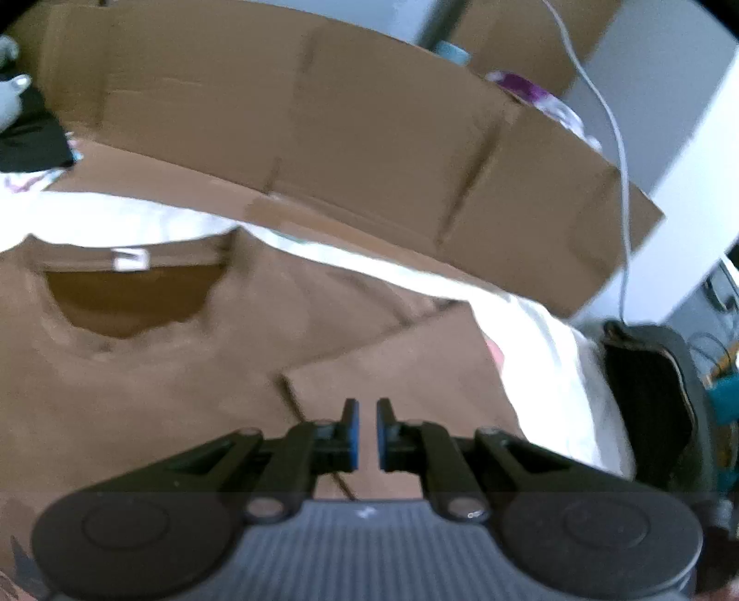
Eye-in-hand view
between the brown T-shirt near (162,383) and the white sheet near (544,352) which is further from camera -> the white sheet
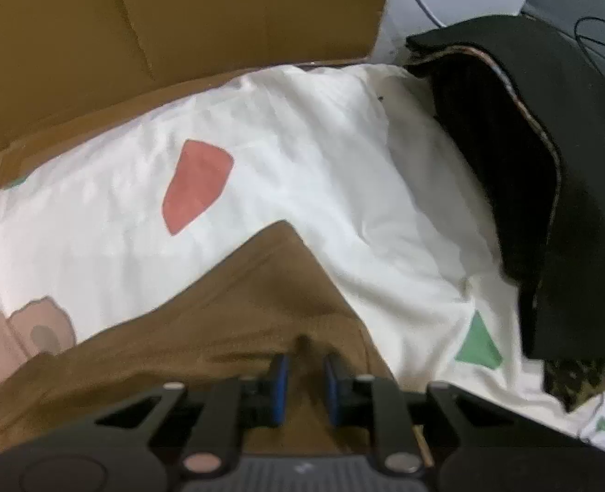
between the brown garment near (233,316) and the cream cartoon-print bedsheet near (307,172) which is further from camera -> the cream cartoon-print bedsheet
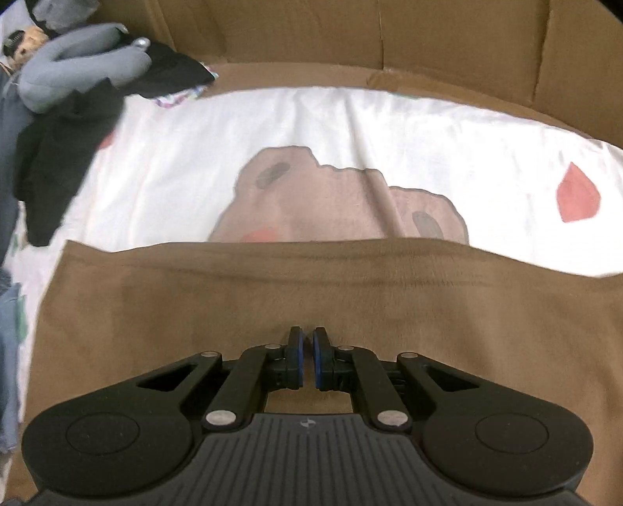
between the white bedsheet near (351,128) and the brown garment near (272,312) which is further from camera -> the white bedsheet
